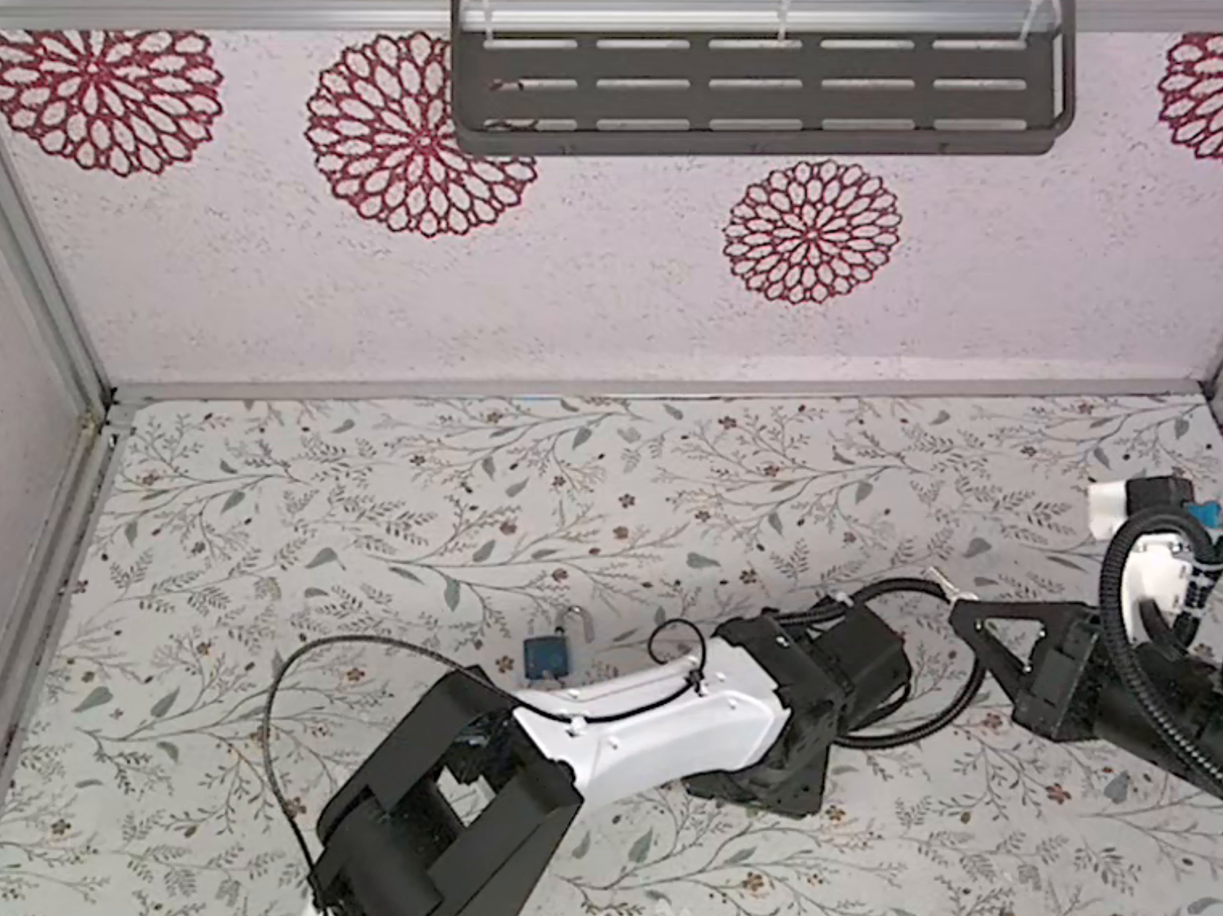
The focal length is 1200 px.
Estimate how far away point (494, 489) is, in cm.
116.0
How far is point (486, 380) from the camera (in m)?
1.264
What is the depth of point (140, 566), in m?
1.093
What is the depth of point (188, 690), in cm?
101.5
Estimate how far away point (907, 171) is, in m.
1.095
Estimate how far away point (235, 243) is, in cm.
113.7
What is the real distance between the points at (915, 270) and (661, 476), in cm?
32.4
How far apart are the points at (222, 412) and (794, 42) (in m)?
0.659
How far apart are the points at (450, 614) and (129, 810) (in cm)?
30.2
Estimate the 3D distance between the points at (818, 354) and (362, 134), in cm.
51.5
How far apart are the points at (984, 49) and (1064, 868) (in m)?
0.664
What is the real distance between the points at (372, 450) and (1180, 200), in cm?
80.5
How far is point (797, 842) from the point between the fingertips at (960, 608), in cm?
30.5
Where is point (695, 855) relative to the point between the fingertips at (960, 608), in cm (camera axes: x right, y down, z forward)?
-14.2, 20.8, 20.9
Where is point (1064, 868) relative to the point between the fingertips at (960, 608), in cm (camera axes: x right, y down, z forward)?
14.1, 21.7, 20.7
